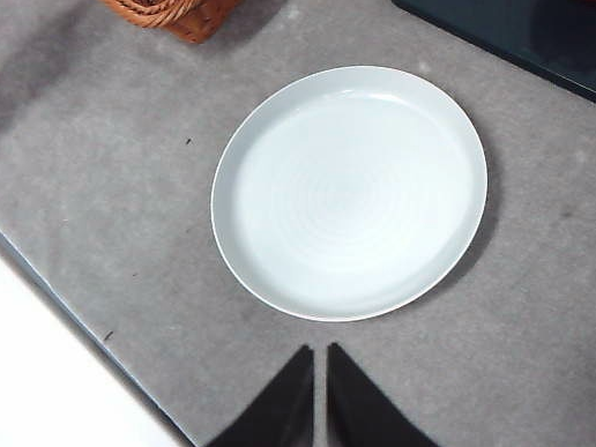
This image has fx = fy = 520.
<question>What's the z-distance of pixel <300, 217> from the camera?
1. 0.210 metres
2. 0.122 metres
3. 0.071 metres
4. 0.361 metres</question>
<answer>4</answer>
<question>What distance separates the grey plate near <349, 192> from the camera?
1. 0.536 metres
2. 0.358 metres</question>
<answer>2</answer>
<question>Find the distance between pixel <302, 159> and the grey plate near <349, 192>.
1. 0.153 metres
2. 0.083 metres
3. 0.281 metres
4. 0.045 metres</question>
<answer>4</answer>
